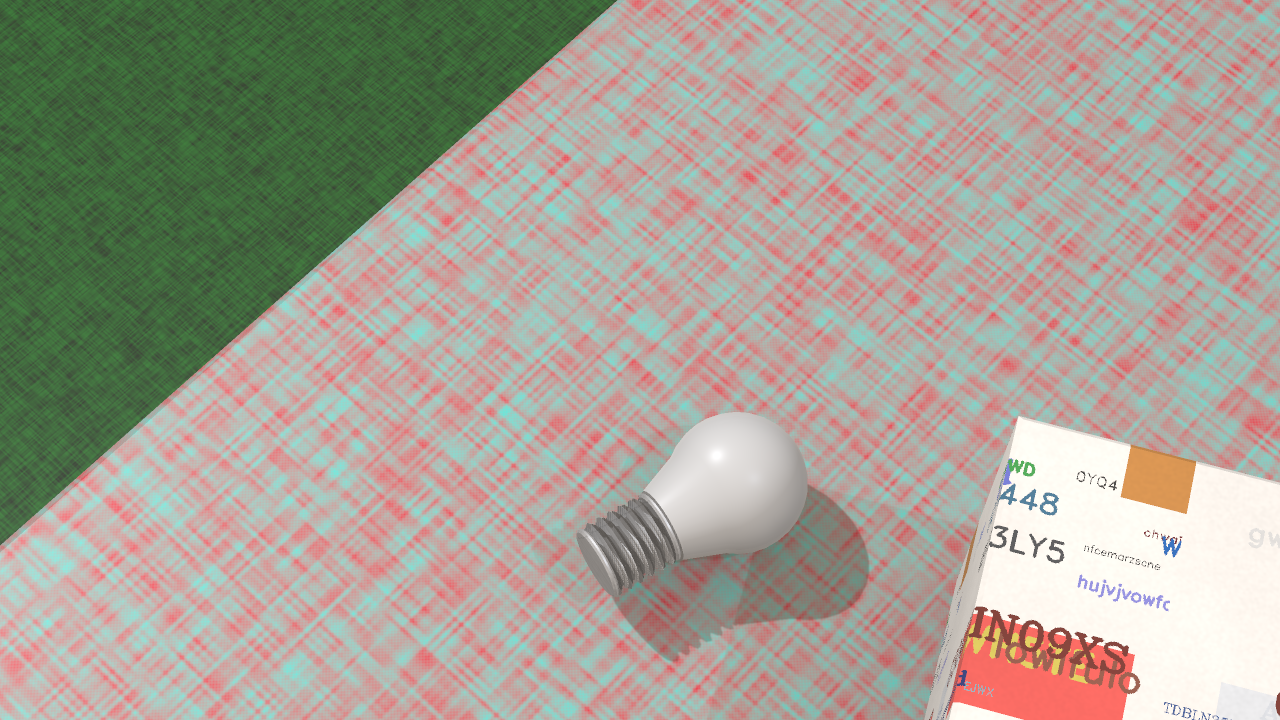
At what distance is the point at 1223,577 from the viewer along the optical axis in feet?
1.147

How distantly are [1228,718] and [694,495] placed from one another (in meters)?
0.106

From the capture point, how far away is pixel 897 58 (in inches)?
18.74

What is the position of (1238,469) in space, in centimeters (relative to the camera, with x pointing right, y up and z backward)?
(11.2, -2.0, -43.6)

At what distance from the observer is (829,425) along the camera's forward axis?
439mm

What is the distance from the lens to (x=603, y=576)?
41.1 cm

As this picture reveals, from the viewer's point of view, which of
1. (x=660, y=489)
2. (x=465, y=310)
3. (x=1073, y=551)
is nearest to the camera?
(x=1073, y=551)

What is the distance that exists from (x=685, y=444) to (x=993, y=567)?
3.16 inches

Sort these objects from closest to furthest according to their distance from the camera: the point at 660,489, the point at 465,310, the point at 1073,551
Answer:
the point at 1073,551 → the point at 660,489 → the point at 465,310

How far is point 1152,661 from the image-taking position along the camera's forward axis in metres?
0.343

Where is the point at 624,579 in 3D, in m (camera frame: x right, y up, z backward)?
(-0.003, -0.039, -0.410)

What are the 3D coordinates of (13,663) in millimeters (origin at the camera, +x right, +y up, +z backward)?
(-111, -54, -415)

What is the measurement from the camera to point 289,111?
1423 millimetres

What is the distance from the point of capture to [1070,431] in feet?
1.181

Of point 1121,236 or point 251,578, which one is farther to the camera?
point 1121,236

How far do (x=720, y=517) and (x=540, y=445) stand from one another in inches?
1.75

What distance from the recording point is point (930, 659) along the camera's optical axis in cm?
41.8

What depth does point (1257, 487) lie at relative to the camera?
1.169ft

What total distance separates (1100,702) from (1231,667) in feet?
0.067

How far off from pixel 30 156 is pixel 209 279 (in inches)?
5.56
